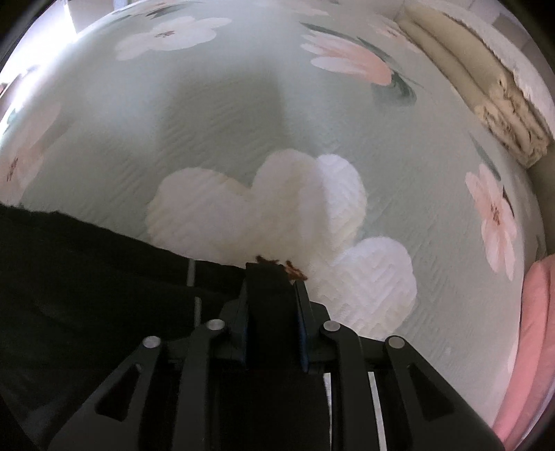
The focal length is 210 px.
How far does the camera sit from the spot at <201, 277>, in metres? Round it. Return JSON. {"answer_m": 0.11}
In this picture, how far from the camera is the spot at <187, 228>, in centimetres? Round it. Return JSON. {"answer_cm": 13}
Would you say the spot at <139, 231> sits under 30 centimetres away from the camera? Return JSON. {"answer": true}
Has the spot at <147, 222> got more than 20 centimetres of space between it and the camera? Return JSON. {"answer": false}
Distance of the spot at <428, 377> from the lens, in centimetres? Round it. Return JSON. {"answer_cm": 4}
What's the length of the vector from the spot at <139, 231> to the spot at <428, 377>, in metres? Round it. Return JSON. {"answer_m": 0.17}
